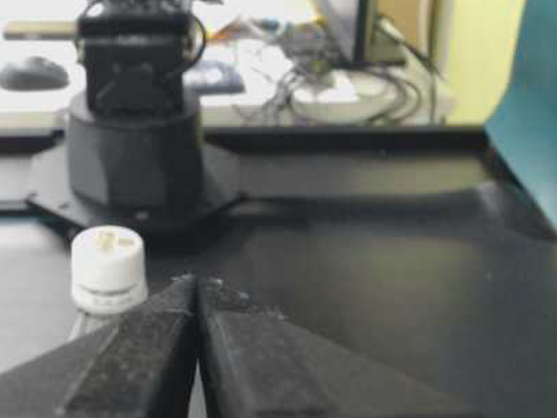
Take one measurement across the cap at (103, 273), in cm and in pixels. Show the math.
Real size ~ 3.2 cm
Edge pixels: (71, 273), (145, 273)
Size in pixels = 145 - 71 = 74 px
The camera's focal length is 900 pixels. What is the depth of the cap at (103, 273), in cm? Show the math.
Distance from the camera = focal length * real size / size in pixels = 900 * 3.2 / 74 = 38.9 cm
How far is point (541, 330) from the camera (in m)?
0.66
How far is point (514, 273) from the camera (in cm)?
73.7
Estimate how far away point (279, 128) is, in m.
0.97
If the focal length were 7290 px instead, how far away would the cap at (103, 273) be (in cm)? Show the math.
Distance from the camera = focal length * real size / size in pixels = 7290 * 3.2 / 74 = 315.2 cm
